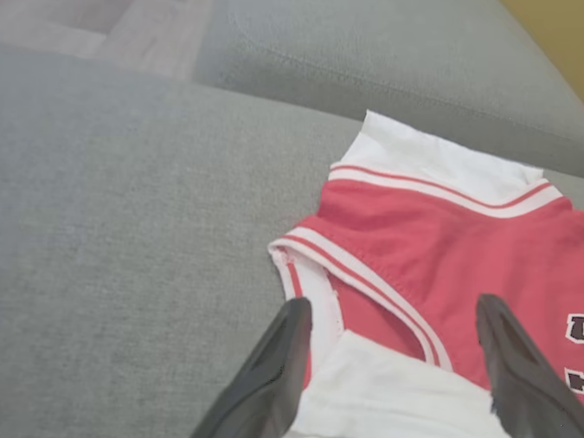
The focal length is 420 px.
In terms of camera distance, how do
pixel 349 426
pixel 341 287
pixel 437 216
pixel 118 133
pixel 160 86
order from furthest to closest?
pixel 160 86 > pixel 118 133 > pixel 437 216 > pixel 341 287 > pixel 349 426

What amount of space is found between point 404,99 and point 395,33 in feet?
0.33

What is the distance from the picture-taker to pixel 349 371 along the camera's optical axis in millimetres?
148

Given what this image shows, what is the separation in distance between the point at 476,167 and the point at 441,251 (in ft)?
0.34

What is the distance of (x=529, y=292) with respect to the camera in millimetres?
207

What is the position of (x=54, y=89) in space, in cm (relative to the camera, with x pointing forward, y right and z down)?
(28.6, -13.4, -7.3)

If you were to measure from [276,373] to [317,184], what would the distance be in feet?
0.60

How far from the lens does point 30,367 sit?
0.504 feet

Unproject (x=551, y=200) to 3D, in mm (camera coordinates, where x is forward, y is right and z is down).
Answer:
(253, 170, -15)

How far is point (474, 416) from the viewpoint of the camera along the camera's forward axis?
138 millimetres

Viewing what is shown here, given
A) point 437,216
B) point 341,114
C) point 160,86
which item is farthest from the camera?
point 341,114

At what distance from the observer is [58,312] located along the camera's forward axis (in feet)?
0.56

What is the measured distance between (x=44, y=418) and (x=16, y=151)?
14.1 centimetres

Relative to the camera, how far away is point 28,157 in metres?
0.23

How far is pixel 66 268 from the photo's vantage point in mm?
185

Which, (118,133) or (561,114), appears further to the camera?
(561,114)

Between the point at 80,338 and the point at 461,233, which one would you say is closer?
the point at 80,338

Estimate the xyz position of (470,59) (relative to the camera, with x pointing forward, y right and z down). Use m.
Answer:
(0.541, 0.231, -0.211)

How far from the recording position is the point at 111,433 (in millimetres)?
140

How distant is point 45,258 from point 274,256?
3.47 inches

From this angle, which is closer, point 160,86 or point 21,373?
point 21,373

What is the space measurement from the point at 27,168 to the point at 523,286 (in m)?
0.25

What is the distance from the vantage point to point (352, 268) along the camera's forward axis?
195mm
